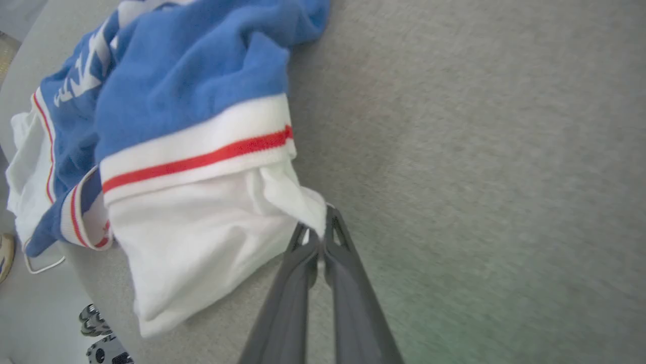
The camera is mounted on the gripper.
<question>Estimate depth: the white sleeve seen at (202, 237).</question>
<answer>Around 10.7 cm.</answer>
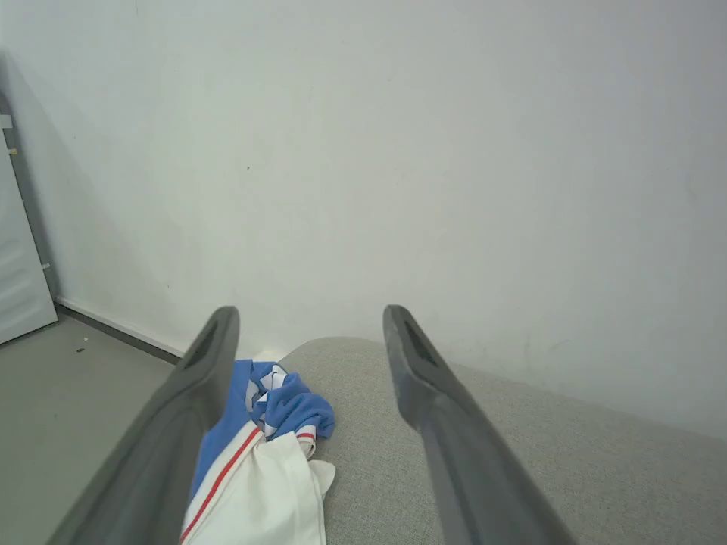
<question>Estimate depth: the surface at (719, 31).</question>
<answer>Around 36.6 cm.</answer>
